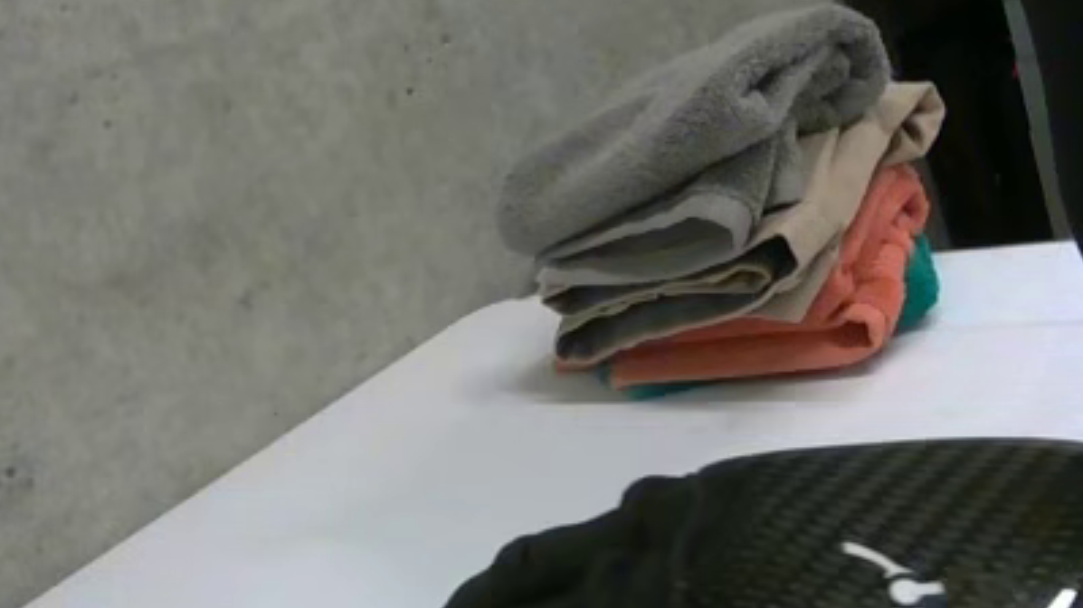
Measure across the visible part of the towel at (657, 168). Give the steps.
True size ≈ 24.4 cm
Edge pixels: (509, 243), (883, 56)
Apparent size = √((883 − 509)² + (243 − 56)²) = 418 px
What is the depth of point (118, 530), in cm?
70.2
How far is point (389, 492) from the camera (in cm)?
63.7
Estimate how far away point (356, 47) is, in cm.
92.0
